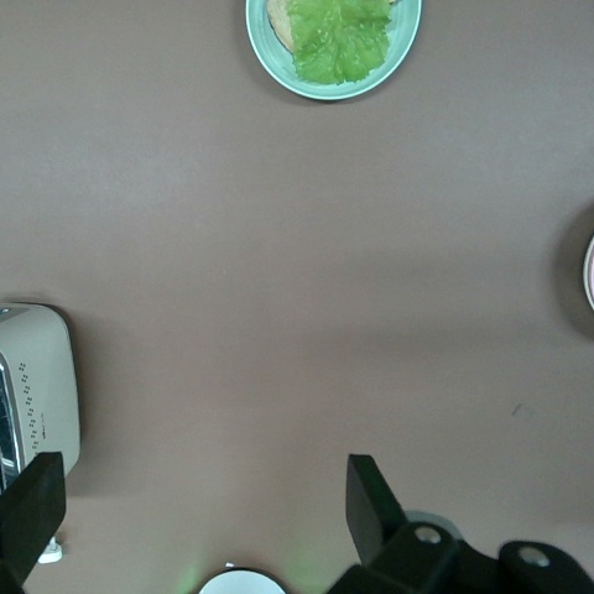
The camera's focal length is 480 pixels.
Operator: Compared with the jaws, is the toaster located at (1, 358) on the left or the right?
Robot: Left.
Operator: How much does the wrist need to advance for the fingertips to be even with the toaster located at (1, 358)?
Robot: 32.1 centimeters.
